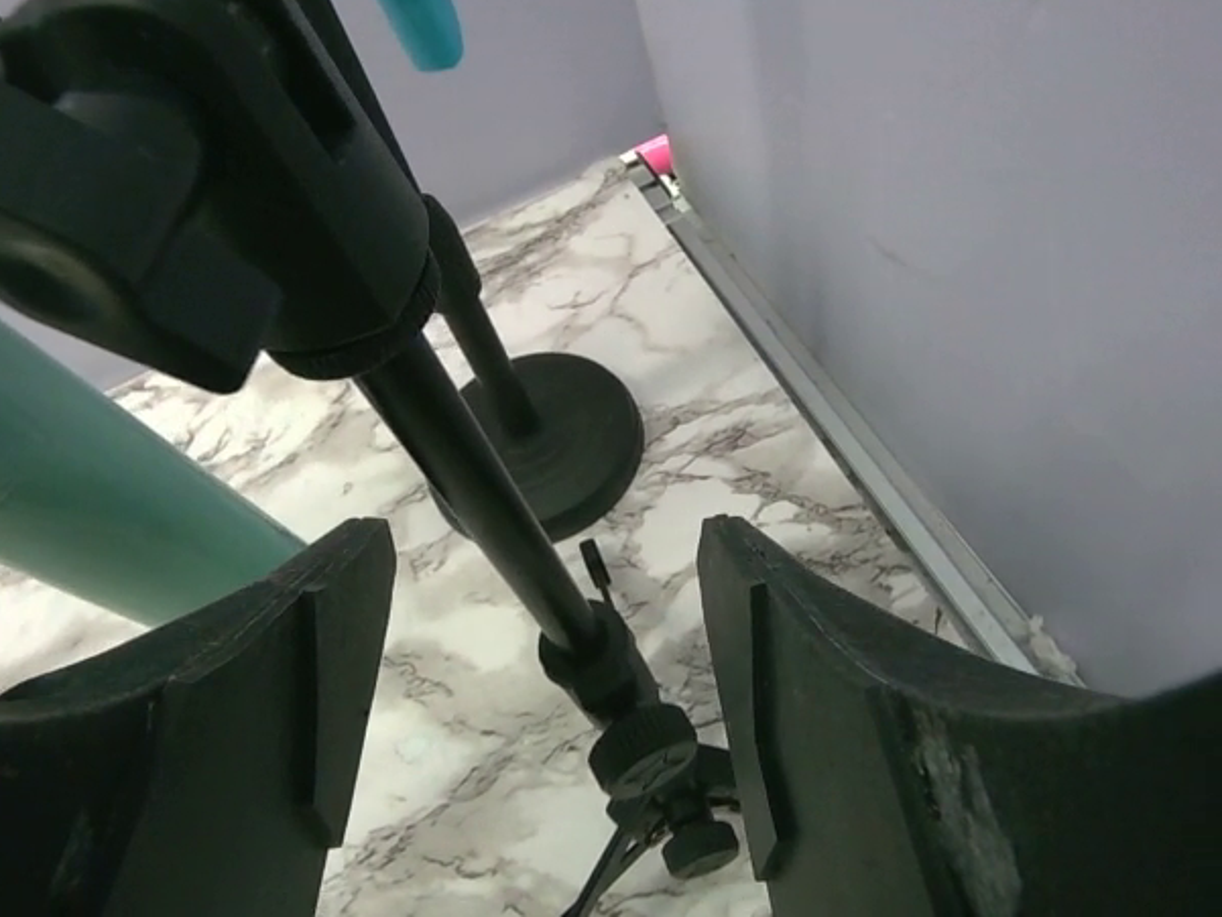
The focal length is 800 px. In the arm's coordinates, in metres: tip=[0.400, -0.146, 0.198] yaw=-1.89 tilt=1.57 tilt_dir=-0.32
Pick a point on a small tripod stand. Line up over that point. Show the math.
Small tripod stand: pixel (157, 165)
Spot straight below the gripper: (692, 806)
Gap right in the image ≈ 0.002 m
Gap up in the image ≈ -0.032 m (measured parallel to the ground, though from here the point appears above the landing spot)
Image right, in the arm's axes = (cos(yaw), sin(yaw)) = (cos(-1.89), sin(-1.89)) = (-0.314, -0.949)
Image up, in the arm's axes = (-sin(yaw), cos(yaw)) = (0.949, -0.314)
Move = gap right * image right + gap up * image up = 0.002 * (-0.314, -0.949) + (-0.032) * (0.949, -0.314) = (-0.031, 0.008) m
New position = tip + move = (0.400, -0.146) + (-0.031, 0.008) = (0.369, -0.138) m
Distance to move = sqrt((-0.031)^2 + 0.008^2) = 0.032 m
Lined up before moving (within 0.02 m)? 0.032 >= 0.02, so no
